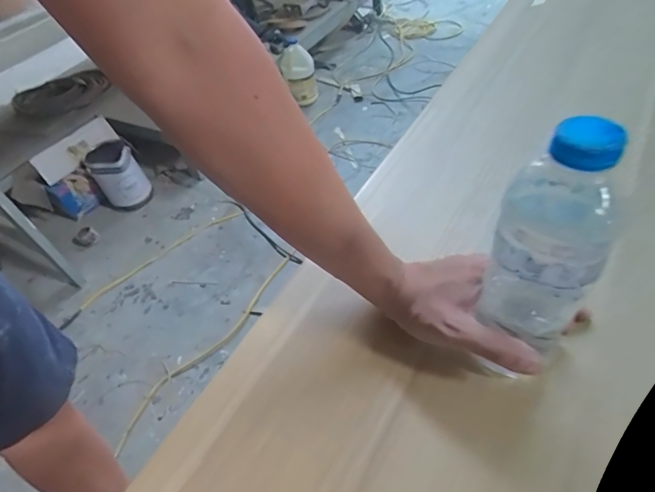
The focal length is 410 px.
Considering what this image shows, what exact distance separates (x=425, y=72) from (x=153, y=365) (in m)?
1.85

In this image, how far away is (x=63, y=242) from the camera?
61.03 inches

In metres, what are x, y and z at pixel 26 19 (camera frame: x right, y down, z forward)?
(-0.799, -0.600, 1.092)

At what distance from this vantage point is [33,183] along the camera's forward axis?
1.51 metres

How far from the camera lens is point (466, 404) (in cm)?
32.7

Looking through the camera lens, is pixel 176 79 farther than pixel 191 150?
No

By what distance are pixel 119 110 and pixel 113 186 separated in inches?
18.19

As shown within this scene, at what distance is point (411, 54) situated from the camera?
2.14 meters

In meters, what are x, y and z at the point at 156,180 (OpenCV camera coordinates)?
(-0.727, -0.279, 1.746)

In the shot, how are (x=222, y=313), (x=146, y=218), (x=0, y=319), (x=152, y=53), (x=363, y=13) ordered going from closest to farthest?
1. (x=152, y=53)
2. (x=0, y=319)
3. (x=222, y=313)
4. (x=146, y=218)
5. (x=363, y=13)

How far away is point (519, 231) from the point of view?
230 millimetres

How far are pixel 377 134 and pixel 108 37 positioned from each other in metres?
1.62

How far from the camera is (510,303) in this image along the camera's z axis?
304 mm

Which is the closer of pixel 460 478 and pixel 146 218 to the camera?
pixel 460 478

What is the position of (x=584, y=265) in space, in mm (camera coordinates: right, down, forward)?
(142, 10, 227)

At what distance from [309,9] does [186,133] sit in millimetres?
2144

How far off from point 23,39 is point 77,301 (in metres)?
0.79

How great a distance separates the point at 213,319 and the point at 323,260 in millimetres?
1001

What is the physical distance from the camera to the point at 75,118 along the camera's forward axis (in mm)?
1774

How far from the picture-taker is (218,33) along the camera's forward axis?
0.27 meters

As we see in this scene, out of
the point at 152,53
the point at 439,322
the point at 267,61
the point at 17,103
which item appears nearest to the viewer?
the point at 152,53

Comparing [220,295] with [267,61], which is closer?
[267,61]

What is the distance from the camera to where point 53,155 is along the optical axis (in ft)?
4.83
